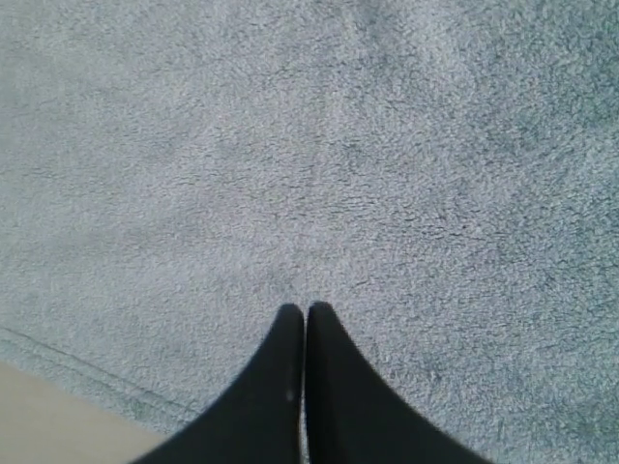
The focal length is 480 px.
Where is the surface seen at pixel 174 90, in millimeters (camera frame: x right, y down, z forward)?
(-64, -58, 229)

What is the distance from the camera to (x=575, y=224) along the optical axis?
179mm

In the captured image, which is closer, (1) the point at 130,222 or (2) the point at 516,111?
(2) the point at 516,111

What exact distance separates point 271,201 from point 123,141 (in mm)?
86

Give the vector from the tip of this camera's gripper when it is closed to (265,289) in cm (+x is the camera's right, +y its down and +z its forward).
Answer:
(-2.0, 0.6, 11.2)

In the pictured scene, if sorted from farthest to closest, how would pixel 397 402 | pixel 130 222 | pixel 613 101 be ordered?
pixel 130 222 → pixel 613 101 → pixel 397 402

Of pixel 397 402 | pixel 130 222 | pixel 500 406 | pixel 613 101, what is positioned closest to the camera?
pixel 397 402

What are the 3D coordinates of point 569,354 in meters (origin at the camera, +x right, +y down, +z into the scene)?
(0.102, 0.056, 0.188)

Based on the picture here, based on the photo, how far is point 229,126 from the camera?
22.2cm

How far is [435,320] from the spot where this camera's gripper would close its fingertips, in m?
0.102

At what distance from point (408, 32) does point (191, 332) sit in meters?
0.180

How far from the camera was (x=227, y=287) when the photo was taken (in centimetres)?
24.0

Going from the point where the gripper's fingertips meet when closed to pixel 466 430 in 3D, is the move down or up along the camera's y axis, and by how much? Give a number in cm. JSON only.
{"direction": "down", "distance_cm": 6.3}

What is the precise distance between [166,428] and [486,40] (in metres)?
0.251

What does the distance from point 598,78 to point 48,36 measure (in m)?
0.254

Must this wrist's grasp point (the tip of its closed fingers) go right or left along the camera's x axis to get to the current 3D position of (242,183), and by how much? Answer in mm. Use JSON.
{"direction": "left", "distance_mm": 31}

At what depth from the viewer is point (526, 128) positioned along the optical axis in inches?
7.06

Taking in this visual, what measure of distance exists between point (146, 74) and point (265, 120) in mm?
67

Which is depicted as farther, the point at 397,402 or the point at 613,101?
the point at 613,101

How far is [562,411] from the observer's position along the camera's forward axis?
0.193m

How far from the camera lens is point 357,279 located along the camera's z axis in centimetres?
21.4

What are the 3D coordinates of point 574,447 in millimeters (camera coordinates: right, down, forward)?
(107, 95, 194)

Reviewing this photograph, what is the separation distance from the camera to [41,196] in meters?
0.272

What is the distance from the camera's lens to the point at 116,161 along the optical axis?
249mm

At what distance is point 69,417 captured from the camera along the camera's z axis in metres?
0.297

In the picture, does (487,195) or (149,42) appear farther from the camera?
(149,42)

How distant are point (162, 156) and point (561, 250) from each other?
7.21 inches
